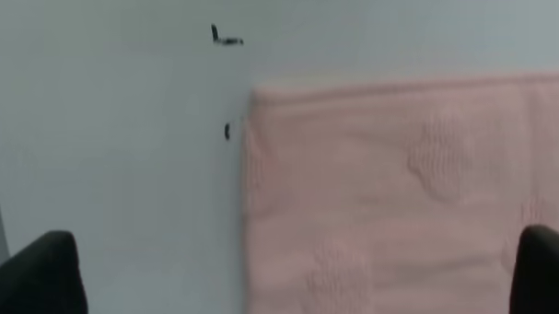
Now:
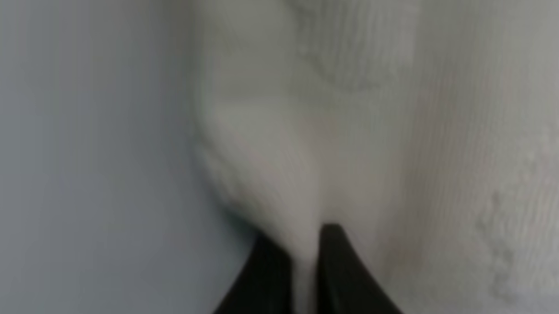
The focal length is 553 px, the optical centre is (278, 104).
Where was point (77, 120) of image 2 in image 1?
out of view
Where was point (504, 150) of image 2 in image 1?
out of view
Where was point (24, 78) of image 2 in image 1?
out of view
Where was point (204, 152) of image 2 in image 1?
out of view
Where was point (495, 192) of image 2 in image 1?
out of view
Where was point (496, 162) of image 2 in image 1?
out of view
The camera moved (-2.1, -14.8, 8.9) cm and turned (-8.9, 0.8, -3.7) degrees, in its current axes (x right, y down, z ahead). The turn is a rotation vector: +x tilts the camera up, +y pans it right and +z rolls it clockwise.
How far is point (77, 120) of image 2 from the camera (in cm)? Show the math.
Match in image 1: out of view, so can't triangulate
Depth by eye ≈ 11.4 cm
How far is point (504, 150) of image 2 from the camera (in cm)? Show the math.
Match in image 1: out of view, so can't triangulate
Depth by eye ≈ 11.5 cm
